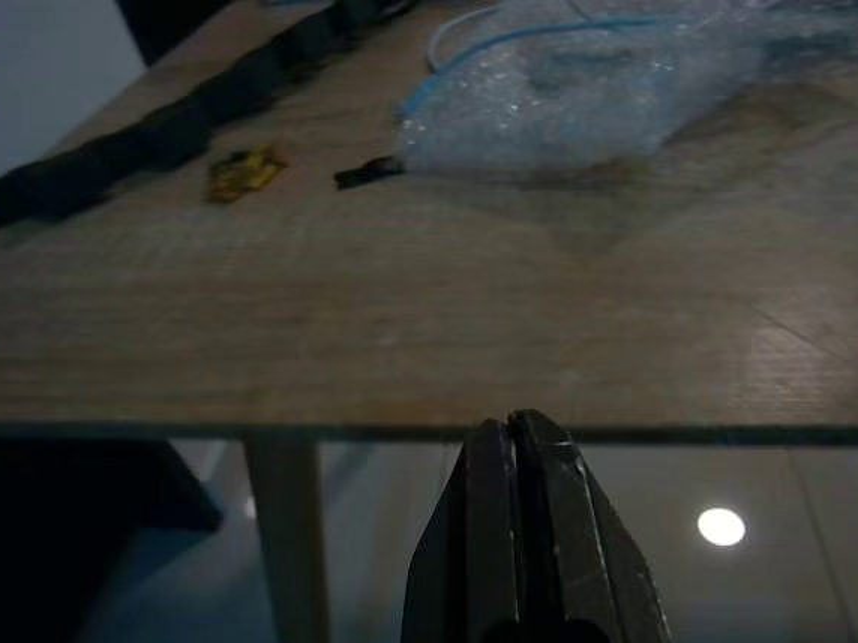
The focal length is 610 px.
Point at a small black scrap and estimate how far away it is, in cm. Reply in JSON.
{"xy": [384, 165], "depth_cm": 29.2}
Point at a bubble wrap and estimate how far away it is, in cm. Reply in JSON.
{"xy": [581, 98], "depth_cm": 26.5}
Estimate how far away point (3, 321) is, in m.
0.235
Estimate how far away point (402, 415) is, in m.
0.177
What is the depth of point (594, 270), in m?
0.214
